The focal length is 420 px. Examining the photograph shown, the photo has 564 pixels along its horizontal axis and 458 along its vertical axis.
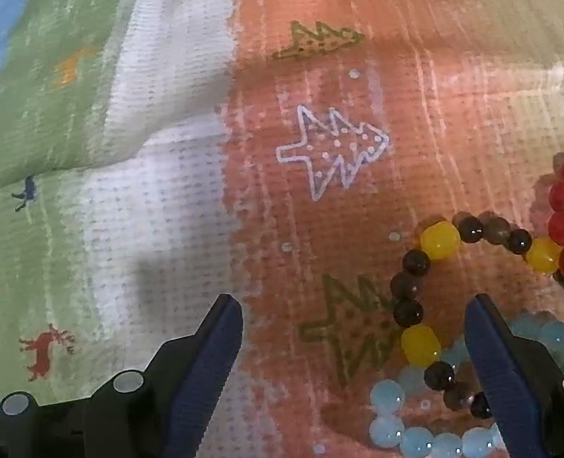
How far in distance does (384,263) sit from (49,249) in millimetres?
145

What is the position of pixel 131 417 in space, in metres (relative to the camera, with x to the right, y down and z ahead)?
(-0.031, 0.037, 0.072)

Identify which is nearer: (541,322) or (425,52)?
(541,322)

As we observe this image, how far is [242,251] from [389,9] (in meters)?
0.130

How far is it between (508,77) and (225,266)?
13.6 centimetres

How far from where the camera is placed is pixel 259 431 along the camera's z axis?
0.134 meters

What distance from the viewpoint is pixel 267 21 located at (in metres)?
0.188

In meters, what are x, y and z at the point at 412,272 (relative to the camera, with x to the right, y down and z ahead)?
(0.044, 0.015, 0.137)

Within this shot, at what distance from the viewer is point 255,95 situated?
161 mm

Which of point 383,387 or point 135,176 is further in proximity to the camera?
point 135,176

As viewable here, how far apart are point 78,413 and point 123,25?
0.689 feet

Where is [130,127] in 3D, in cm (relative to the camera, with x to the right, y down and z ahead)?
(-7.2, -4.5, 18.2)

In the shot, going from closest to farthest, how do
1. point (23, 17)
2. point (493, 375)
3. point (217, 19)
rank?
point (493, 375), point (217, 19), point (23, 17)

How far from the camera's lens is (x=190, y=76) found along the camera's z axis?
187 mm

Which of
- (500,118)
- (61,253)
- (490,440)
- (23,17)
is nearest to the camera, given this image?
(490,440)

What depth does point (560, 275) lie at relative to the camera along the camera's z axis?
126 millimetres

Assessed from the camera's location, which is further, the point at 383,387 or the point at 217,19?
the point at 217,19

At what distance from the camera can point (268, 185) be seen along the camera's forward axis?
0.520 feet

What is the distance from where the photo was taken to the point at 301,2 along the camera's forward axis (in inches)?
7.36

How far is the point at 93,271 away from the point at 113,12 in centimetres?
15.8

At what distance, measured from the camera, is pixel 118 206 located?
6.43 inches

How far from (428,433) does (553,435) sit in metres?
0.069

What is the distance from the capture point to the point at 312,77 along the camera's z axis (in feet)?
0.520
